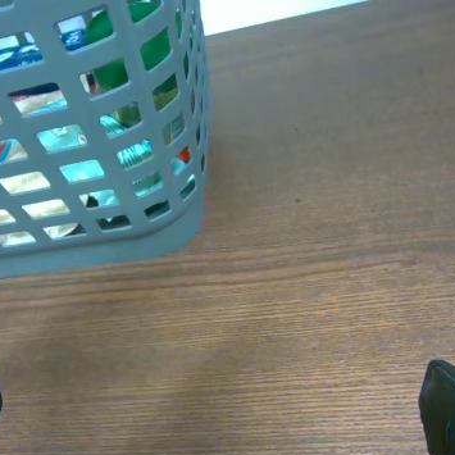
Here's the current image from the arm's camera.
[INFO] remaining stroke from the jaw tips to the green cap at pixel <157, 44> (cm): 16
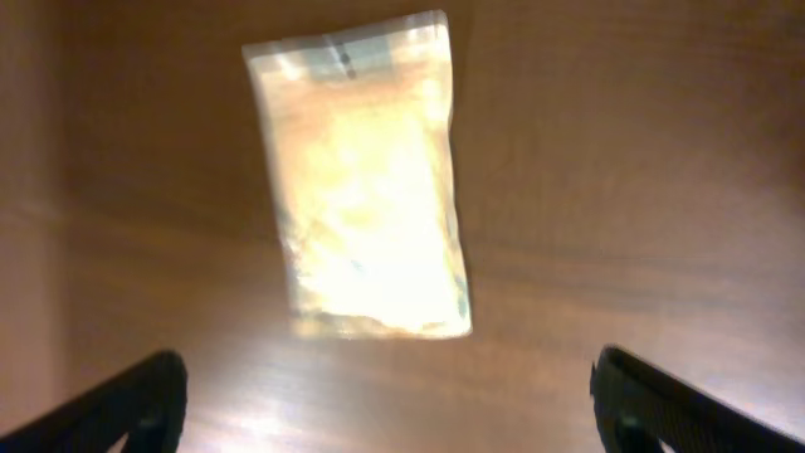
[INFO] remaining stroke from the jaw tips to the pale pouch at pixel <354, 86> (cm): 24
